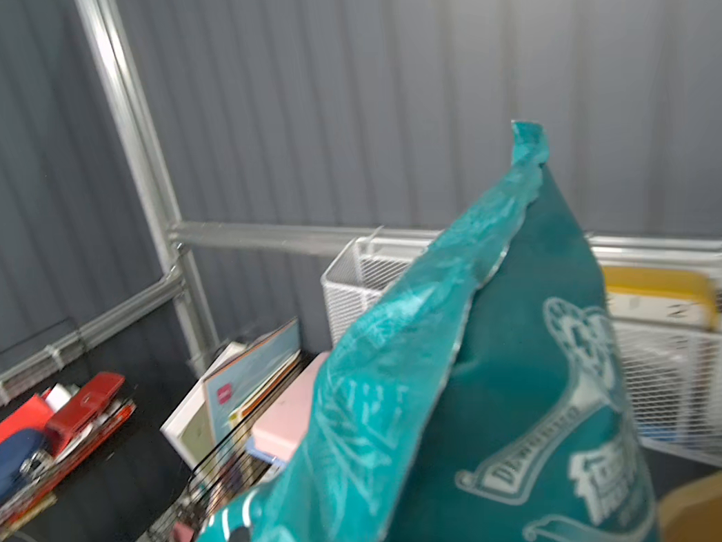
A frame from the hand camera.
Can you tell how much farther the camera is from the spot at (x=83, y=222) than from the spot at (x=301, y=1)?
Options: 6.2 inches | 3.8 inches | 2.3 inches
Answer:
6.2 inches
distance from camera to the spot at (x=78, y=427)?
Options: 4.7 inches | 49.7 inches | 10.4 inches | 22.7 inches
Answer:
22.7 inches
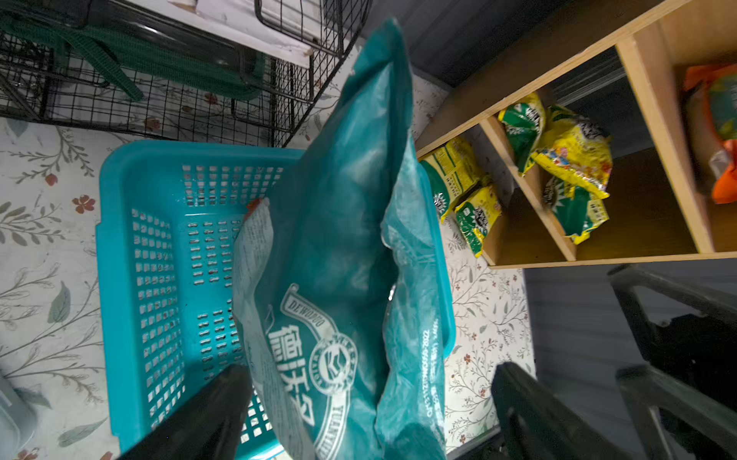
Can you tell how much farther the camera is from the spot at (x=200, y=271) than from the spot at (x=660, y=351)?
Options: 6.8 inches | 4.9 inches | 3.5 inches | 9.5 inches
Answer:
4.9 inches
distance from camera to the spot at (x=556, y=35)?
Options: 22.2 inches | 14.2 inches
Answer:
14.2 inches
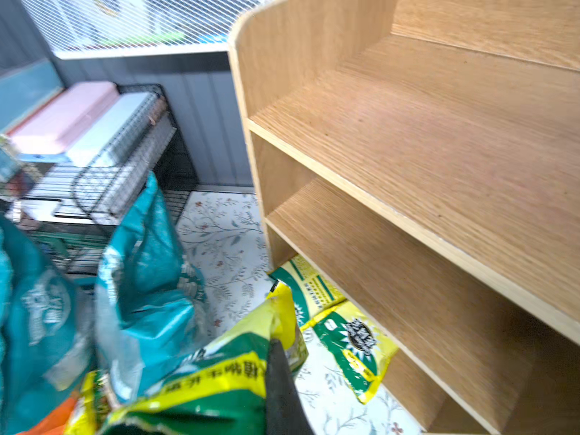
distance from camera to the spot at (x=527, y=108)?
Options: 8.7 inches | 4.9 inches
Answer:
8.7 inches
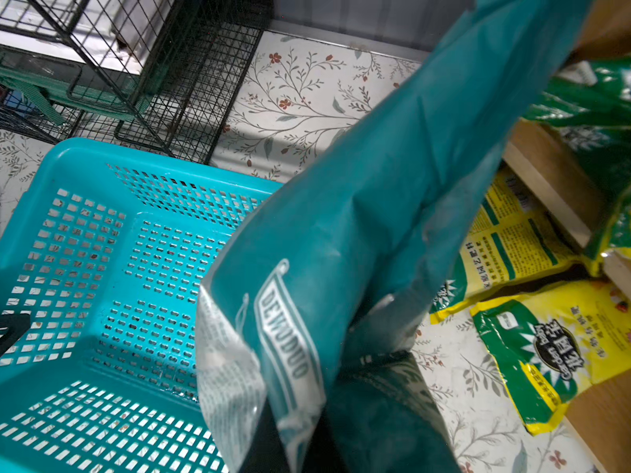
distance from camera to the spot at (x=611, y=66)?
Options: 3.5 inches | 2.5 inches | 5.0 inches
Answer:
5.0 inches
